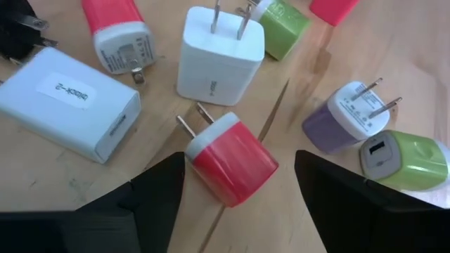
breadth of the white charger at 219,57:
3.8 cm.
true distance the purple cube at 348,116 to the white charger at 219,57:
7.2 cm.
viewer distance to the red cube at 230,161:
10.1 cm.
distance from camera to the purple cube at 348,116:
11.8 cm.
